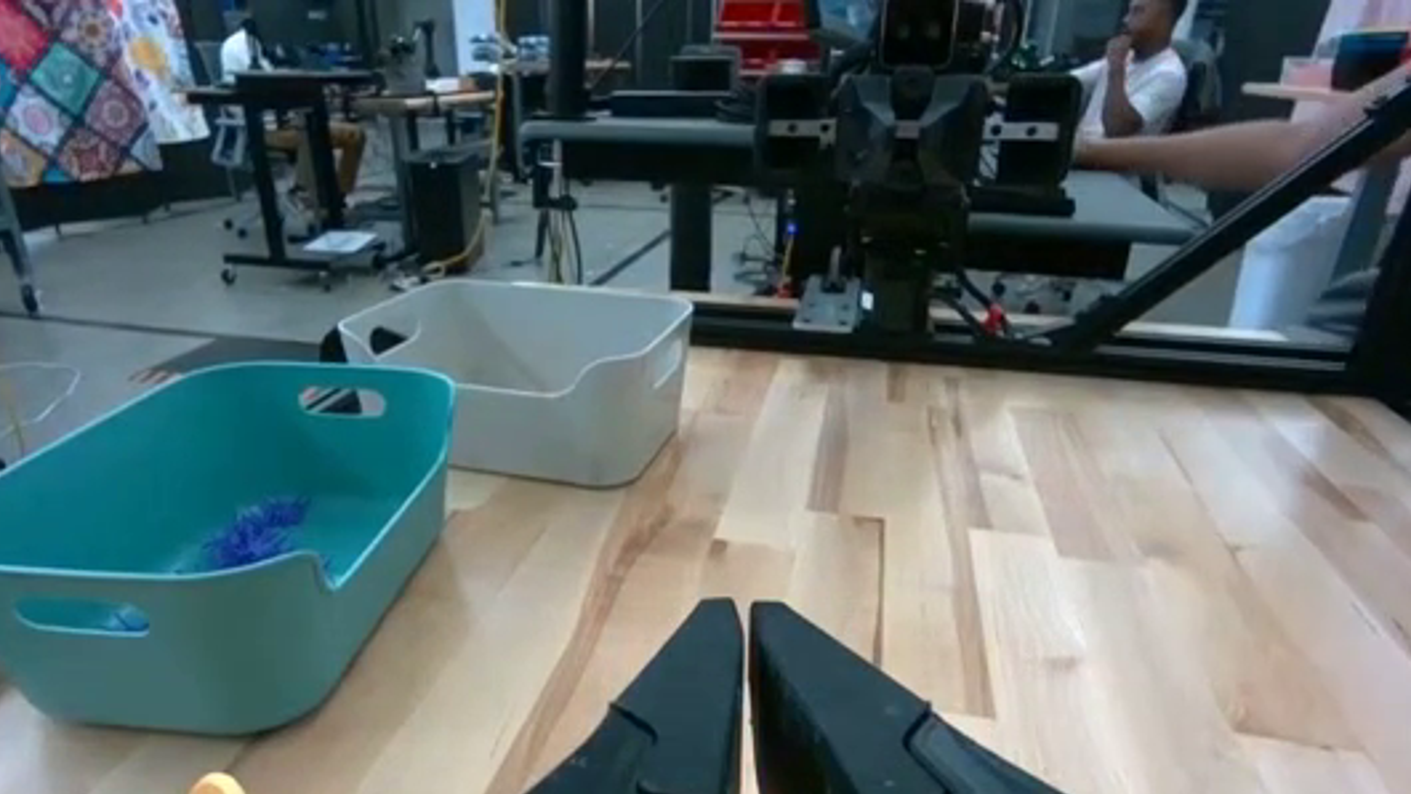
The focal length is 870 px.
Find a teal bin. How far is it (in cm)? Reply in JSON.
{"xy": [147, 640], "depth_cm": 28.0}
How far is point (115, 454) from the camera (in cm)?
38.7
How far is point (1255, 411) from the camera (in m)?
0.614
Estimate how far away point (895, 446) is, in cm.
55.9
